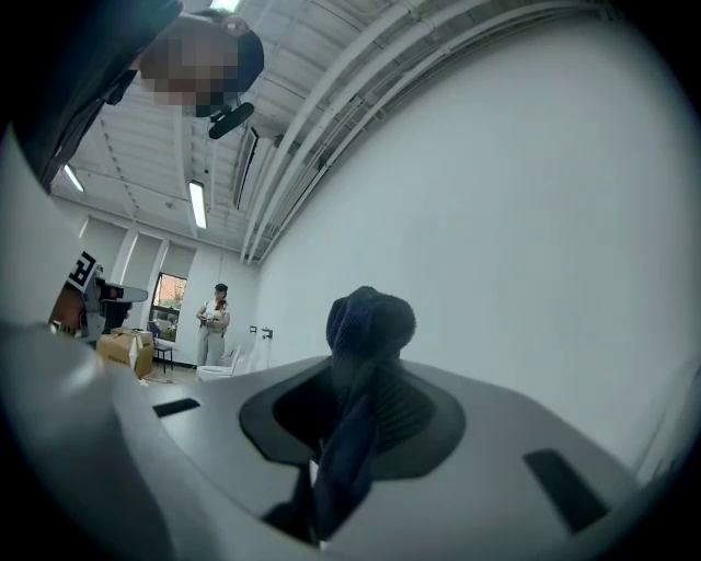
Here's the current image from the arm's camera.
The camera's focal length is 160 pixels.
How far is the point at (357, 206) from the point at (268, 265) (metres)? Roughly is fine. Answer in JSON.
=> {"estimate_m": 2.24}
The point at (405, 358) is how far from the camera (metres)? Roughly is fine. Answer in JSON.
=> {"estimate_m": 0.45}
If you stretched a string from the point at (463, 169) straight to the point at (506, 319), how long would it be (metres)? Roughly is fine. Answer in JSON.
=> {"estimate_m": 0.48}
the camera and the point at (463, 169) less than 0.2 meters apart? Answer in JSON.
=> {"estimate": false}
